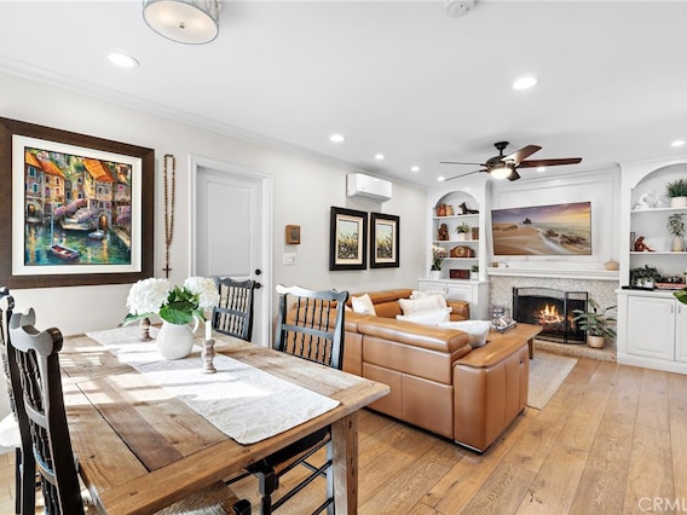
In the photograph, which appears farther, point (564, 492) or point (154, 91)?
point (154, 91)

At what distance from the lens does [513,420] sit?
2788 millimetres

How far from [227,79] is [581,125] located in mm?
3014

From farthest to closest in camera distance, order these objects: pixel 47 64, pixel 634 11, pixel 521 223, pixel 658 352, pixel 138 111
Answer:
pixel 521 223 → pixel 658 352 → pixel 138 111 → pixel 47 64 → pixel 634 11

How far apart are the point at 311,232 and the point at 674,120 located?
3.53 m

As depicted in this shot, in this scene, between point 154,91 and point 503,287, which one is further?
point 503,287

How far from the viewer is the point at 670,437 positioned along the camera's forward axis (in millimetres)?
2572

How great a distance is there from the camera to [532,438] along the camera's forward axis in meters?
2.56

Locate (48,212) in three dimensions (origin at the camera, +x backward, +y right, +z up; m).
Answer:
(-2.35, -1.97, 0.30)

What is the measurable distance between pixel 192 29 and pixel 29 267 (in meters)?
1.86

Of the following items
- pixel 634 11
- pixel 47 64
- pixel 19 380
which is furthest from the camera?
pixel 47 64

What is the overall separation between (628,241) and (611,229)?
1.71ft

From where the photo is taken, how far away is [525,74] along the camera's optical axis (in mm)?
2314

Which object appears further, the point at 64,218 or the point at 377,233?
the point at 377,233

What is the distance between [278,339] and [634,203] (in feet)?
15.9

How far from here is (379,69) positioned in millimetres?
2266

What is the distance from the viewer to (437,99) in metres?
2.72

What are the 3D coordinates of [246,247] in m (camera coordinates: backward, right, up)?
(-3.62, -1.00, 0.11)

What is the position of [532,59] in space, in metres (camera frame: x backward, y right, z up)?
(-2.14, 1.14, 1.19)

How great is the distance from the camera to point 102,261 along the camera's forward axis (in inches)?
102

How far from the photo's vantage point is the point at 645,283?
167 inches

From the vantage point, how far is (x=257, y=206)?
3705 mm

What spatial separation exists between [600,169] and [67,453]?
590 cm
